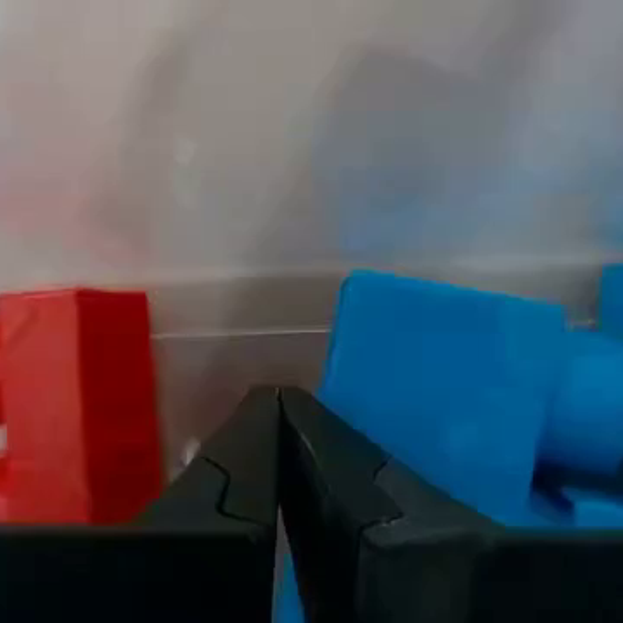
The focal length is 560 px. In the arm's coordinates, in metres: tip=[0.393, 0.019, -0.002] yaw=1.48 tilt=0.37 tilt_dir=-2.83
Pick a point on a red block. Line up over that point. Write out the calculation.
Red block: pixel (49, 374)
Spot straight below the gripper: (286, 406)
Gap right in the picture ≈ -0.043 m
Gap up in the picture ≈ 0.008 m
Picture right, in the arm's axes = (cos(yaw), sin(yaw)) = (cos(1.48), sin(1.48)) = (0.091, 0.996)
Picture up, in the arm's axes = (-sin(yaw), cos(yaw)) = (-0.996, 0.091)
Move = gap right × picture right + gap up × picture up = -0.043 × (0.091, 0.996) + 0.008 × (-0.996, 0.091) = (-0.012, -0.042) m
Target = tip + move = (0.393, 0.019) + (-0.012, -0.042) = (0.381, -0.023) m
Distance to move = √((-0.012)² + (-0.042)²) = 0.044 m
Lined up to begin with (within 0.02 m)? 0.044 ≥ 0.02, so no
